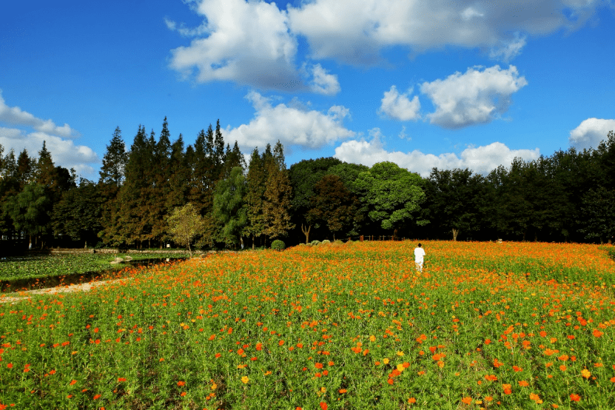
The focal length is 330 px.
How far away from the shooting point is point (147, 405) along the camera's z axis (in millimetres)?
5762

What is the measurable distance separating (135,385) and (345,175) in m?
49.9

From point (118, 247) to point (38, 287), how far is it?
3433 centimetres

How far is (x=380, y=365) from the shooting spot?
5.78 metres

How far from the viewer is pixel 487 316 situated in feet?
27.6

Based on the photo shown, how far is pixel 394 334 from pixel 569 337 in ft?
10.1

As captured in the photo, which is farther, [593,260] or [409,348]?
[593,260]

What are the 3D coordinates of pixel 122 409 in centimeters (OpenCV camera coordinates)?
(-290, 320, 522)

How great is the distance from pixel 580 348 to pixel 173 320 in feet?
28.4

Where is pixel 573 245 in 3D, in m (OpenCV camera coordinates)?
(24.21, 3.66, 30.28)

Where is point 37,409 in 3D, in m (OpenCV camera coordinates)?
(-4.21, 3.19, 5.19)

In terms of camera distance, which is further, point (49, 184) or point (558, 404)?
point (49, 184)

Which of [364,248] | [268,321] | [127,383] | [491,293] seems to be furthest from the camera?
[364,248]

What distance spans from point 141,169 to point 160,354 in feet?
168

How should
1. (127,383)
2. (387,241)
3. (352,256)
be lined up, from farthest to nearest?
(387,241), (352,256), (127,383)

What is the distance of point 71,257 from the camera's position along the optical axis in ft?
130

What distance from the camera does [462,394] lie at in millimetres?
5082

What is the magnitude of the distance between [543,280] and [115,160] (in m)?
62.2

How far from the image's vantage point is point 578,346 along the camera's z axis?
6.62 meters

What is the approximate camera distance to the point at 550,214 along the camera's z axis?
4519cm

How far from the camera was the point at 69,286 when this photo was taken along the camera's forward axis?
18.4 metres

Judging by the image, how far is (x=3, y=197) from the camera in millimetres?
50125

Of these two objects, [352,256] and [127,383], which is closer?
[127,383]
